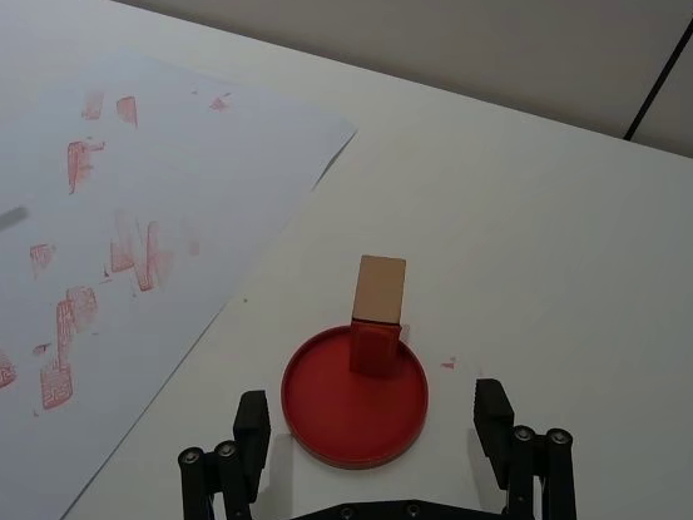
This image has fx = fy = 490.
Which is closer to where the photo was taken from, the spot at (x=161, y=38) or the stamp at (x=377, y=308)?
The stamp at (x=377, y=308) is the nearer one.

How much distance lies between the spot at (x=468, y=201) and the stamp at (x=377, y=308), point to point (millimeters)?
They're about 134 millimeters apart.

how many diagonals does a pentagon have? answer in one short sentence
a pentagon has five diagonals.

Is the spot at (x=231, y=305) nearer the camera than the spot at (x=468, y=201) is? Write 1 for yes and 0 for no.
1

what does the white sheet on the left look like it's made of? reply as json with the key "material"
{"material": "paper"}

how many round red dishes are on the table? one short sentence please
there is one round red dish on the table.

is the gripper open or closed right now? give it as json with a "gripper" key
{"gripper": "open"}

